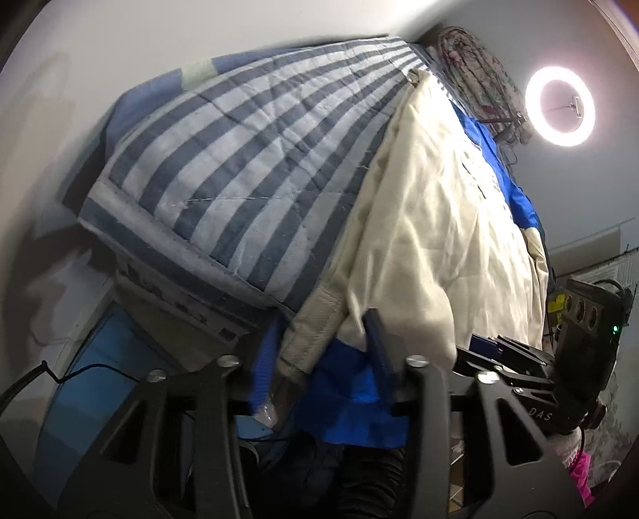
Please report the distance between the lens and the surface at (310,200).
13.9 cm
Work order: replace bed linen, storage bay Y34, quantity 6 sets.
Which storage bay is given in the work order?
The work order gives storage bay Y34.
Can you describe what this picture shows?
A wide-angle view from a gripper shows a striped quilt and a cream and blue piece of fabric, with pale walls and a lit ring light behind them.
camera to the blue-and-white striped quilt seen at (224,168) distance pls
11.1 cm
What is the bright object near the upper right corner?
A glowing ring light
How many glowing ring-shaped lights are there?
One
